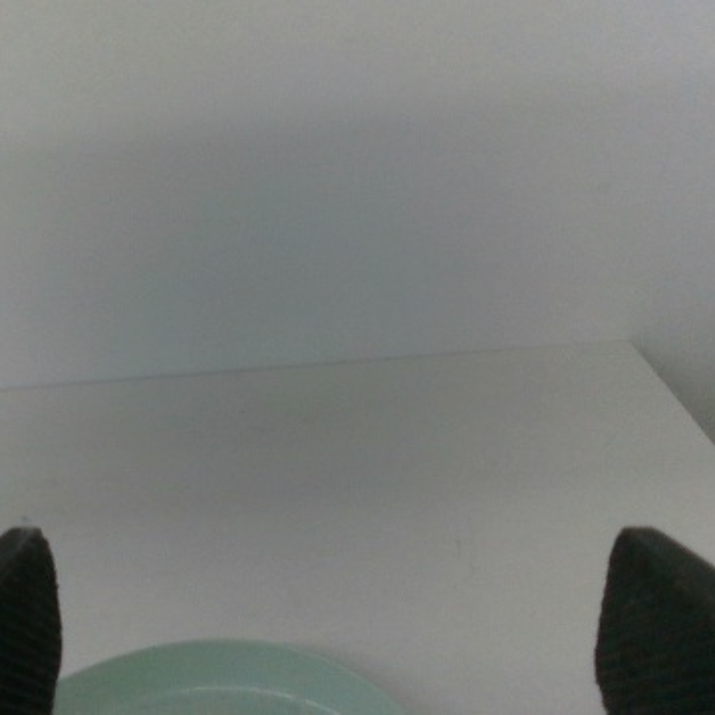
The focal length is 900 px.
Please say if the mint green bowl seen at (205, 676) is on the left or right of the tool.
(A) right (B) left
(B)
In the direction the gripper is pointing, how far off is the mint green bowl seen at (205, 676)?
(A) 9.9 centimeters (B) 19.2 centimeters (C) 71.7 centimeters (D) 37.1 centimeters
(B)
